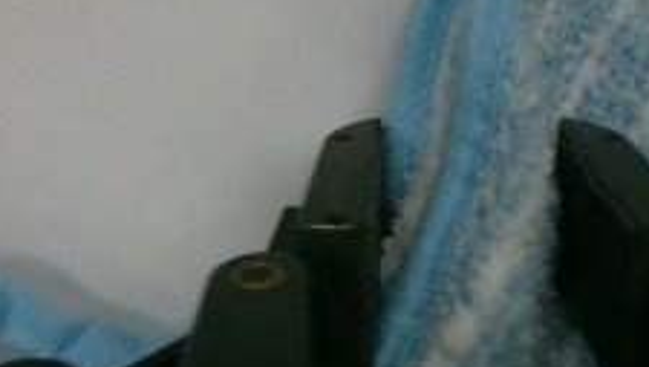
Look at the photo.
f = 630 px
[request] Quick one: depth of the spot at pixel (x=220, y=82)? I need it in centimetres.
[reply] Looks like 12 centimetres.
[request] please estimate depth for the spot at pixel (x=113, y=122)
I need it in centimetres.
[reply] It's roughly 12 centimetres from the lens.
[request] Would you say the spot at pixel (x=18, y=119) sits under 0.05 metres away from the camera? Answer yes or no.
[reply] No
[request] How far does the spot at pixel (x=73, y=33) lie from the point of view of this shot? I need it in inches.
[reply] The camera is 5 inches from the spot at pixel (x=73, y=33).
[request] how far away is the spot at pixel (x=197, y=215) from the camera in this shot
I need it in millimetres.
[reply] It's roughly 112 millimetres from the lens.
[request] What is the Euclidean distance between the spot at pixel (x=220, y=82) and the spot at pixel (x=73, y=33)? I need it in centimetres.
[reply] I'd say 3 centimetres.
